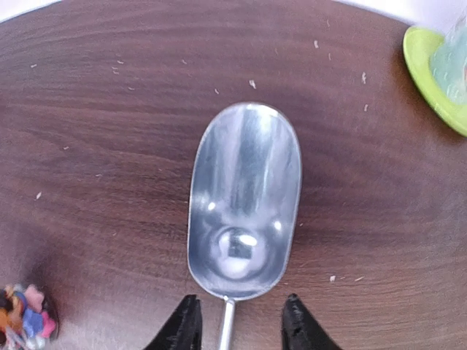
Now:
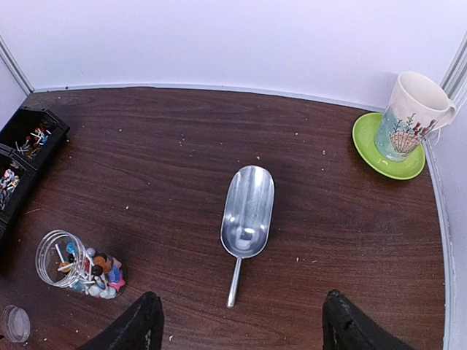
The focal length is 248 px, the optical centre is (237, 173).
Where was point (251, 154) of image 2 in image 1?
[239, 79]
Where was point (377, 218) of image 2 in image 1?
[444, 195]
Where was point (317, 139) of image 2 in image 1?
[349, 56]
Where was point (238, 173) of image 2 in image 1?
[219, 122]
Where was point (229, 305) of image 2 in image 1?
out of view
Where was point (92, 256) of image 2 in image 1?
out of view
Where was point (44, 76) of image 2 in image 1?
out of view
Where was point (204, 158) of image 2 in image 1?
[154, 91]
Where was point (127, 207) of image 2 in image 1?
[38, 195]
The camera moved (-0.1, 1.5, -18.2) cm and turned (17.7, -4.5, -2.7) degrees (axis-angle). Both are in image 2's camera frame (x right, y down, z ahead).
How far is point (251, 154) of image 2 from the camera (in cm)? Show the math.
Match in image 1: (239, 79)
Lens distortion: too large to triangulate
Depth ≈ 40.4 cm
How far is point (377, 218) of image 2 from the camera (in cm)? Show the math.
Match in image 1: (444, 195)
Lens distortion: too large to triangulate
Depth ≈ 33.1 cm
